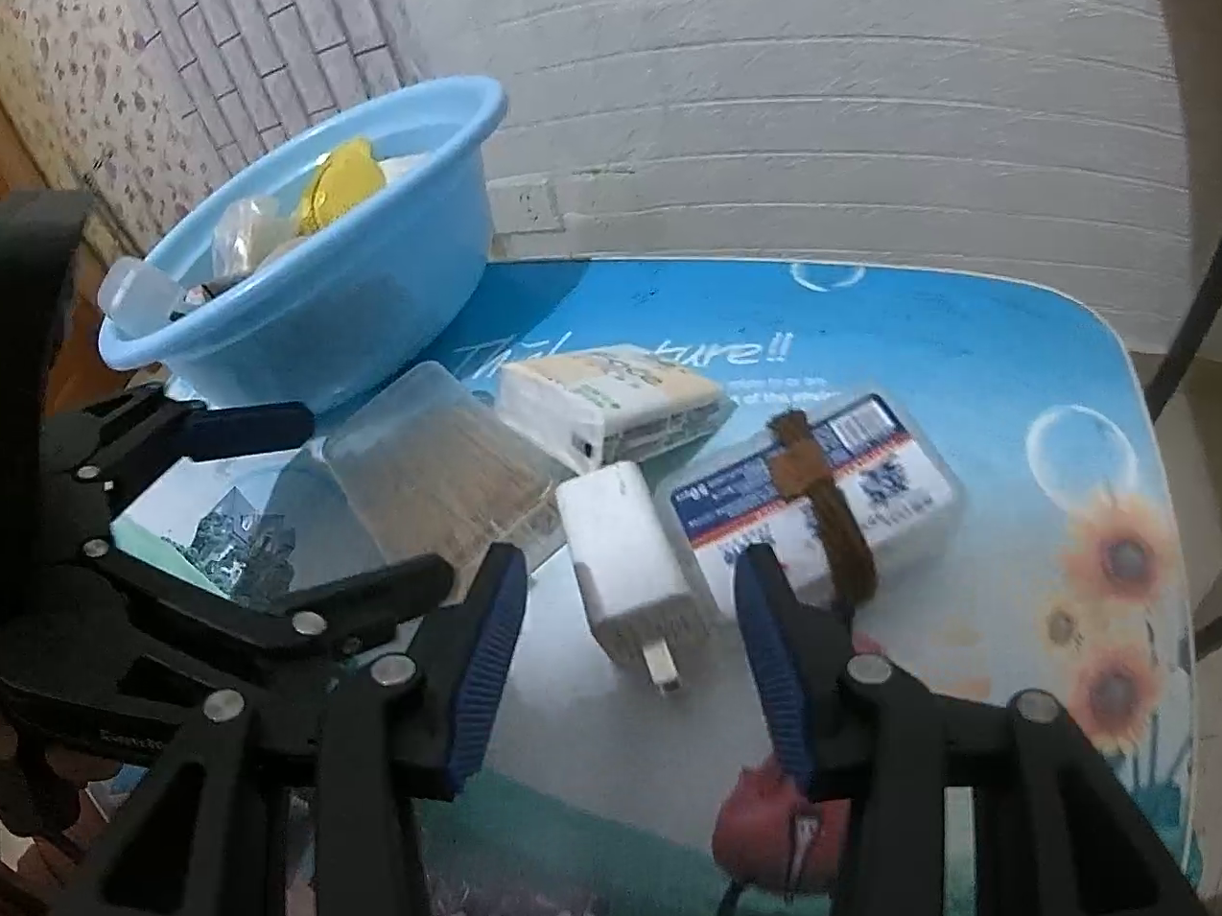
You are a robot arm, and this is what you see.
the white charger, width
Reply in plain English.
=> Just about 0.024 metres.
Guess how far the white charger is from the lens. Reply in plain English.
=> I'd estimate 0.127 metres.
